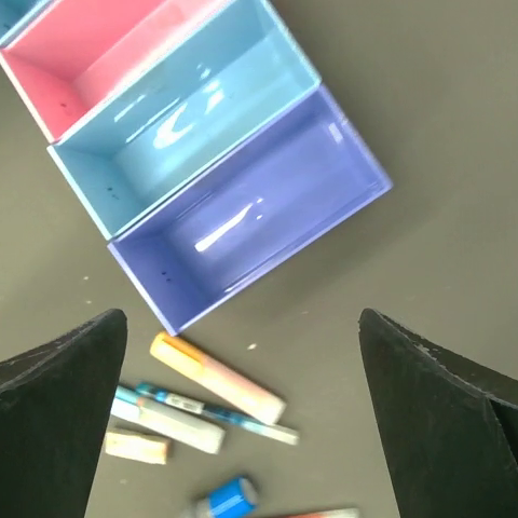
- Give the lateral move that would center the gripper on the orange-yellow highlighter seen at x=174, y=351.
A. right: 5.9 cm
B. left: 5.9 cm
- B
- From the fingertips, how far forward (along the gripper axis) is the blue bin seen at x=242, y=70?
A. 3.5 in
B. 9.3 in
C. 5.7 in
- B
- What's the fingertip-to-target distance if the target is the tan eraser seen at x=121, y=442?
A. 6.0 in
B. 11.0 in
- B
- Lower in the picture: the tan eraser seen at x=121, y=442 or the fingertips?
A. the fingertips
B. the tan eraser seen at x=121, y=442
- B
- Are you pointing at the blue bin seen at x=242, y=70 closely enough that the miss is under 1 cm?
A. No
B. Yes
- A
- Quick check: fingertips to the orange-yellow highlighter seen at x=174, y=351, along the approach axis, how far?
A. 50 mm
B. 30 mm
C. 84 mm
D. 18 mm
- C
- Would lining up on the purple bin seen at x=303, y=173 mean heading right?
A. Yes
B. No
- A
